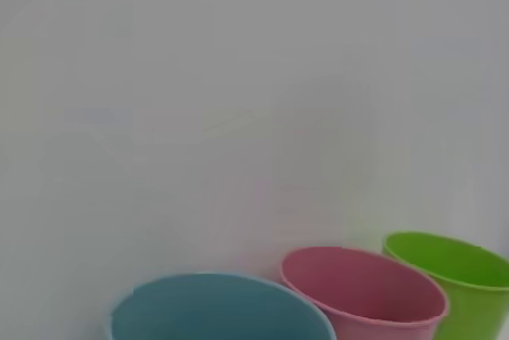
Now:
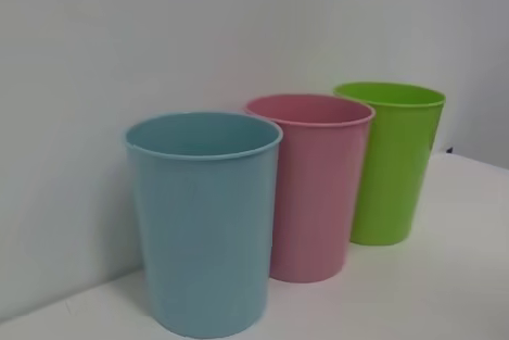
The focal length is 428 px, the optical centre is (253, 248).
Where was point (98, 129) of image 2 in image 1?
[80, 281]
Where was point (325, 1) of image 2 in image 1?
[383, 142]
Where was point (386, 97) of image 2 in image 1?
[440, 253]
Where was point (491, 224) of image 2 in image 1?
out of view
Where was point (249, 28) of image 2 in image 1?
[293, 168]
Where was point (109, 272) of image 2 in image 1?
out of view
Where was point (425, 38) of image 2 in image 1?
[478, 184]
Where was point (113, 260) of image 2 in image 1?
out of view
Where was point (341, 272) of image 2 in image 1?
out of view
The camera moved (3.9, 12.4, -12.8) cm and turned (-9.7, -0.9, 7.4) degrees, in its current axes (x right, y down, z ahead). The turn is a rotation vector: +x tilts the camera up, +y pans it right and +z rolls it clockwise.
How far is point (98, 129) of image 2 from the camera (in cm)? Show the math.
Match in image 1: (80, 281)
Lens distortion: small
Without the rotation = (80, 281) rotated by (9.7, 0.9, -7.4) degrees = (89, 230)
Disparity in y = 230 - 129 = 101 px
Pixels from centre = 230 - 248 = -18 px
Depth = (focal length · move down - pixels from centre · move ahead) / disparity = (428 · 12.4 - (-18) · (-12.8)) / 101 = (5307.2 - 230.4) / 101 = 5076.8 / 101 = 50.3 cm
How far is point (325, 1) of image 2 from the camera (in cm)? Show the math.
Match in image 1: (383, 142)
Lens distortion: small
Without the rotation = (383, 142) rotated by (9.7, 0.9, -7.4) degrees = (378, 42)
Disparity in x = 378 - 325 = 53 px
Pixels from centre = 378 - 253 = 125 px
Depth = (focal length · move right - pixels from centre · move ahead) / disparity = (428 · 3.9 - 125 · (-12.8)) / 53 = (1669.2 - (-1600)) / 53 = 3269.2 / 53 = 61.7 cm
